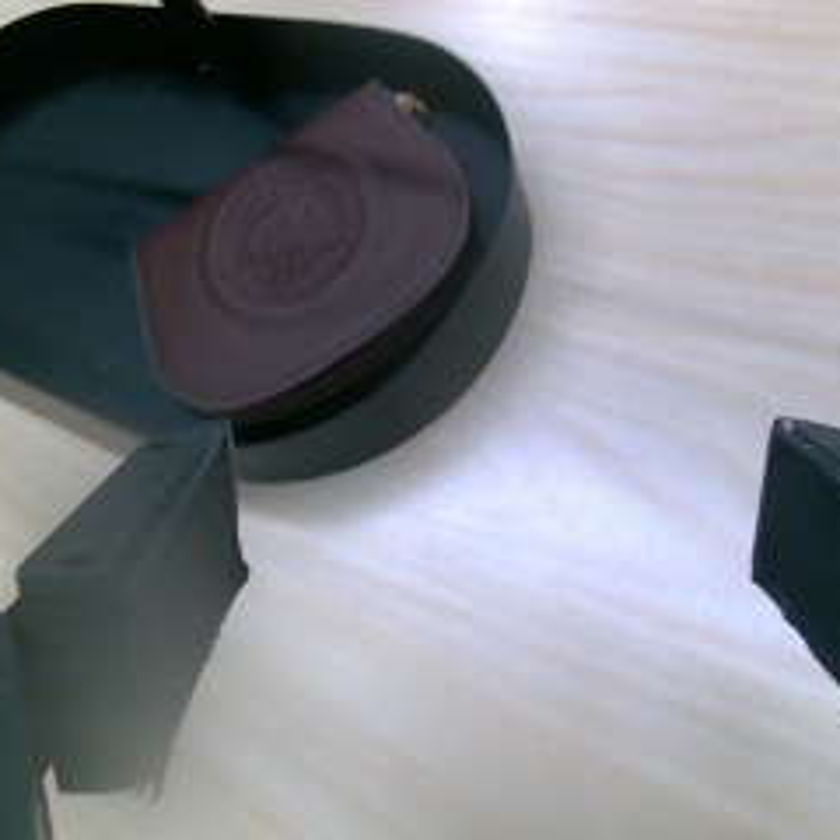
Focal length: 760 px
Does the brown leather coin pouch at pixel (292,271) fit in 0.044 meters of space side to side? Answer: No.
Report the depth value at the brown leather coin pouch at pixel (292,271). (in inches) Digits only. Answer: 8.6
